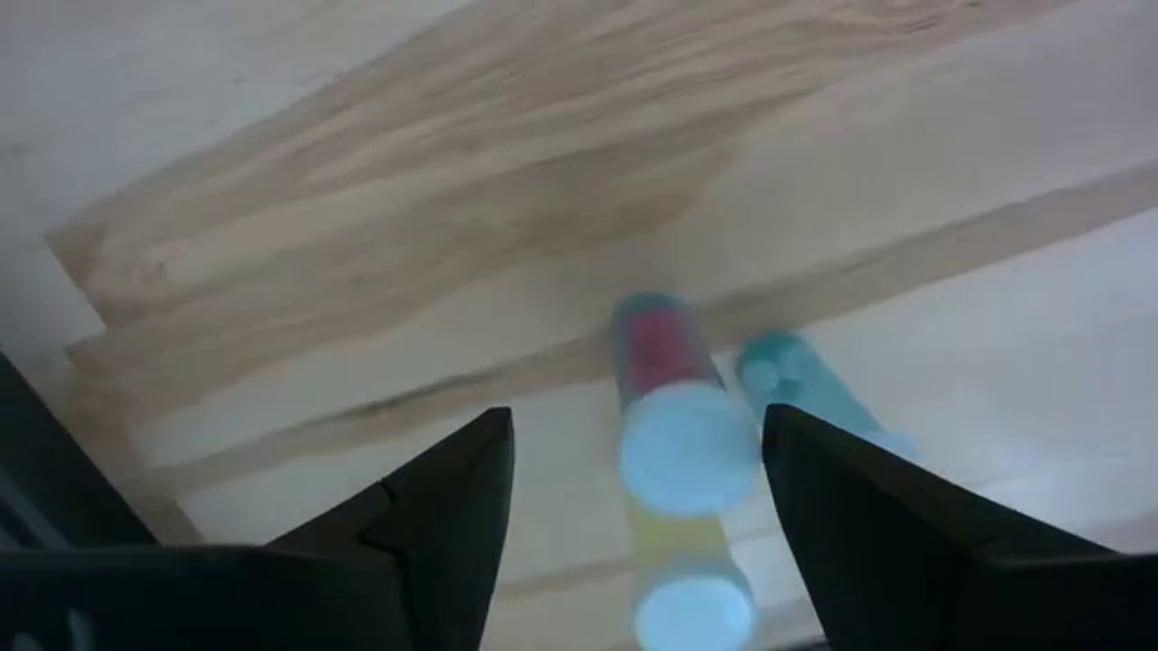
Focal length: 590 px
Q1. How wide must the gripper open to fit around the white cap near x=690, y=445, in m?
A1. roughly 0.025 meters

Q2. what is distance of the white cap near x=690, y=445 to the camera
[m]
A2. roughly 0.106 meters

